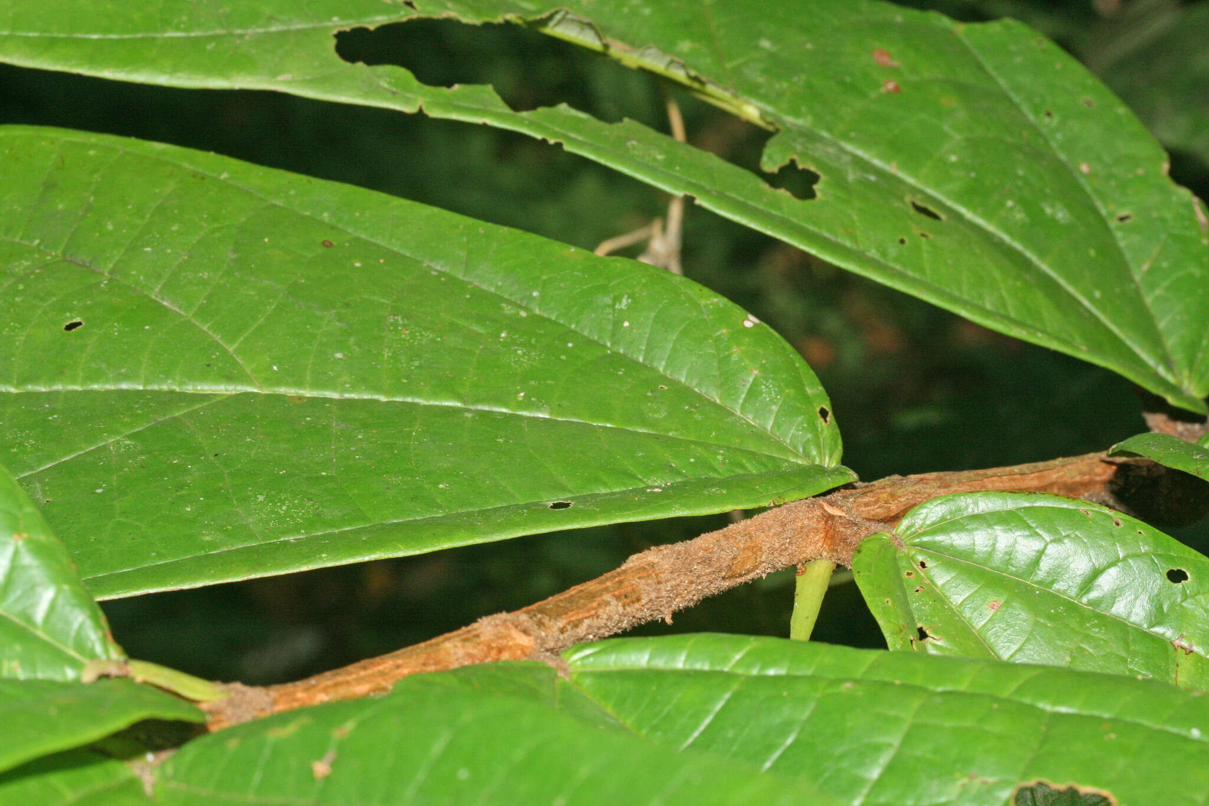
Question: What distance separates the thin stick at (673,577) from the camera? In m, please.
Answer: 0.219

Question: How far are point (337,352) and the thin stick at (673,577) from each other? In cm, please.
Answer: 6.8

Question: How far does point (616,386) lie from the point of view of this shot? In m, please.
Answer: 0.244

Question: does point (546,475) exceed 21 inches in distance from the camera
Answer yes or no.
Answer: no

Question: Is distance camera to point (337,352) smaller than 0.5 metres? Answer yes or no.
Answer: yes

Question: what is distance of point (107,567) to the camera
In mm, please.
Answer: 201

